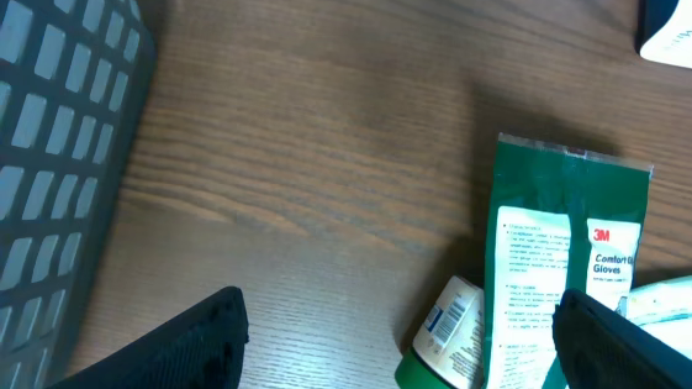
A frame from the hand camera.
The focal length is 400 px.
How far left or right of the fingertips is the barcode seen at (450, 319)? Right 3.5 cm.
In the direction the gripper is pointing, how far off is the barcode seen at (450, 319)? 12.0 cm.
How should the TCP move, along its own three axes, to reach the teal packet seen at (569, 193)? Right 11.3 cm, down 5.7 cm, forward 15.8 cm.
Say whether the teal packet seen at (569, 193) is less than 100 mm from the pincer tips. No.
